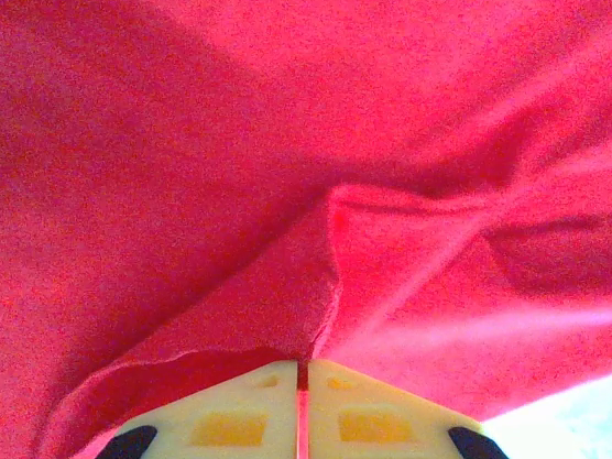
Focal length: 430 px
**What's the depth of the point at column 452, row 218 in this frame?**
approx. 5.0in

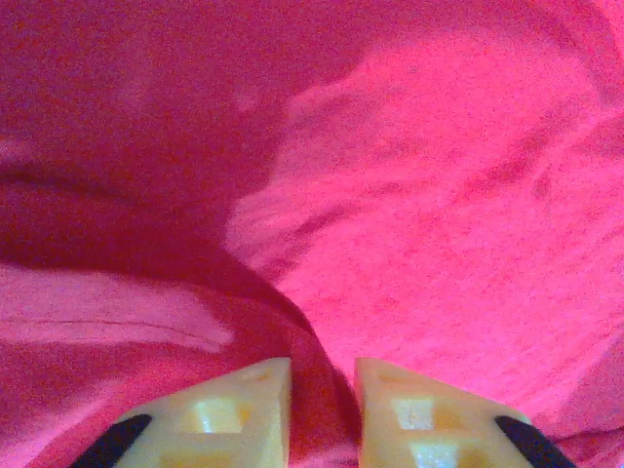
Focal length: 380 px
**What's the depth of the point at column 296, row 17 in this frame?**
approx. 3.5in

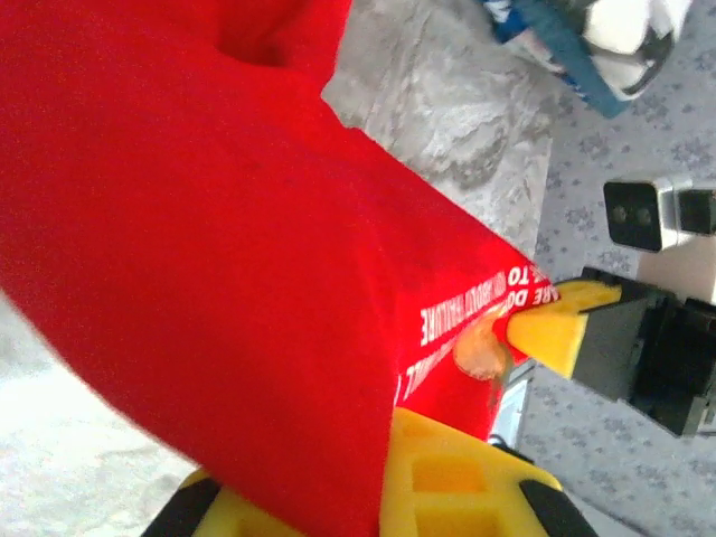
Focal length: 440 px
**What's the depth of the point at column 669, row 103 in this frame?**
approx. 23.3in

